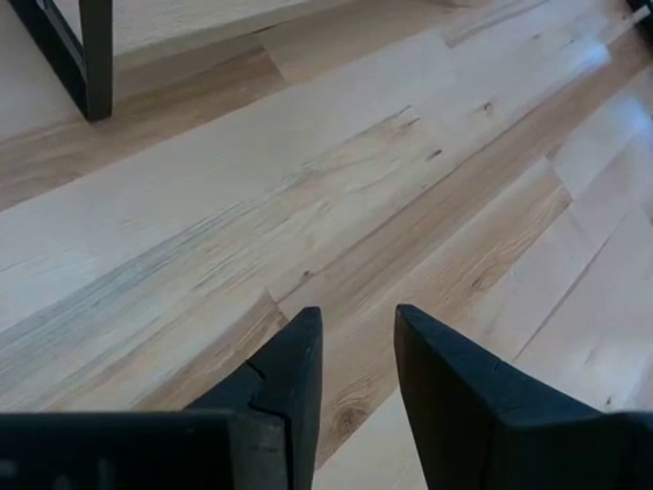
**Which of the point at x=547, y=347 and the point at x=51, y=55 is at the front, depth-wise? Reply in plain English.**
The point at x=51, y=55 is the nearer one.

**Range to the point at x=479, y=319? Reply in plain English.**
It's about 11.1 inches away.

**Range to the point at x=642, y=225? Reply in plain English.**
Close to 15.7 inches.

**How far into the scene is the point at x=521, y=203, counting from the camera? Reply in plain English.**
Approximately 13.0 inches.

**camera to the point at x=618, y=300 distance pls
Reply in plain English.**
It's roughly 13.8 inches from the lens.

